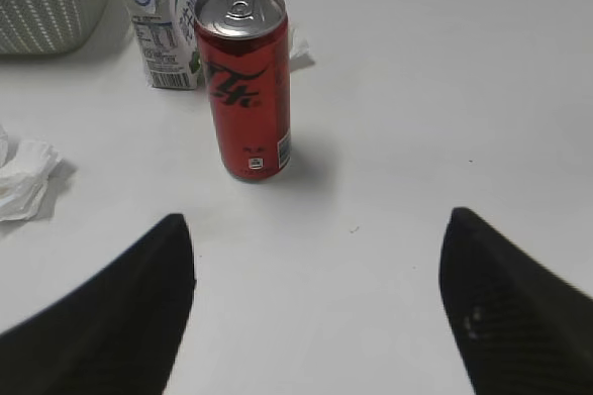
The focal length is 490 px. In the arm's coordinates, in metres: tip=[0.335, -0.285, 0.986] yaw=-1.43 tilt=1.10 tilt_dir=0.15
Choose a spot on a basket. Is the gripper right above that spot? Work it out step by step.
Basket: at (38, 12)
Spot straight below the gripper: below the image
Error right in the image ≈ -0.214 m
Error up in the image ≈ 0.272 m
Image right, in the arm's axes = (cos(yaw), sin(yaw)) = (cos(-1.43), sin(-1.43)) = (0.140, -0.990)
Image up, in the arm's axes = (-sin(yaw), cos(yaw)) = (0.990, 0.140)
Move = error right * image right + error up * image up = -0.214 * (0.140, -0.990) + 0.272 * (0.990, 0.140) = (0.239, 0.250) m
New position = tip + move = (0.335, -0.285) + (0.239, 0.250) = (0.574, -0.035) m
Length of the move = sqrt(0.239^2 + 0.250^2) = 0.346 m
Lined up (within 0.02 m)? 0.346 >= 0.02, so no
